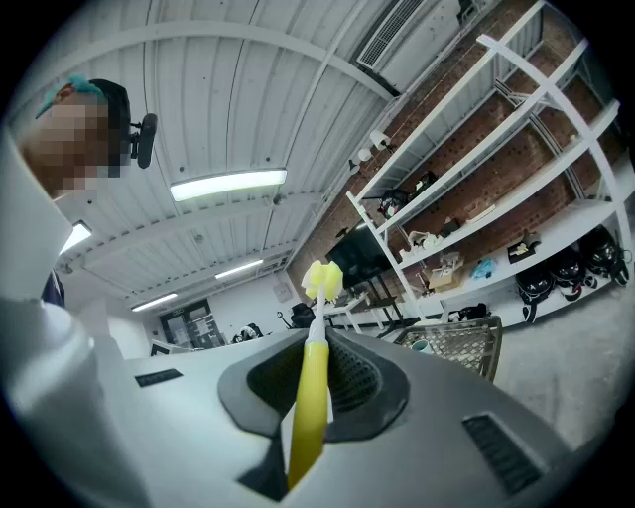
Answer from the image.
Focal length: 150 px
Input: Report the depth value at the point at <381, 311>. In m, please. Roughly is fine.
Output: 2.31 metres
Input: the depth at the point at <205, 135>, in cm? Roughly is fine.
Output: 97 centimetres
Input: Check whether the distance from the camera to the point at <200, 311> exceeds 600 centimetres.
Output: no
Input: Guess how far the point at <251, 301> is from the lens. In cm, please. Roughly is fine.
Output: 447 centimetres
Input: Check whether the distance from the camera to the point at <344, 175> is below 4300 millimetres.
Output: yes
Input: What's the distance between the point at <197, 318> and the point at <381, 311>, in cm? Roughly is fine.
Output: 502 centimetres
